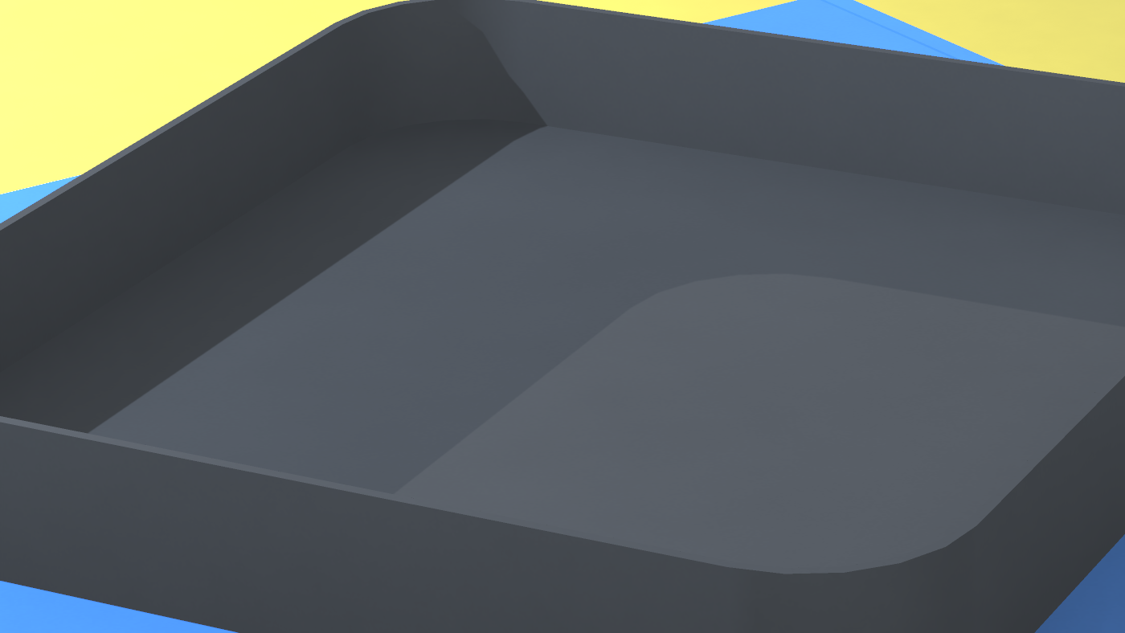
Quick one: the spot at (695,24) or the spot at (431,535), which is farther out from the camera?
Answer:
the spot at (695,24)
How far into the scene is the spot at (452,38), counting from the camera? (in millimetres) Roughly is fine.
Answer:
~955 millimetres
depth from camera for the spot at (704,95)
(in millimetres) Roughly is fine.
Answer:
~936 millimetres
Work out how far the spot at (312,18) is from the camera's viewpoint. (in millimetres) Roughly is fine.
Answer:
~2870 millimetres
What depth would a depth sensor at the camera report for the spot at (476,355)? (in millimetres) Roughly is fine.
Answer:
~844 millimetres
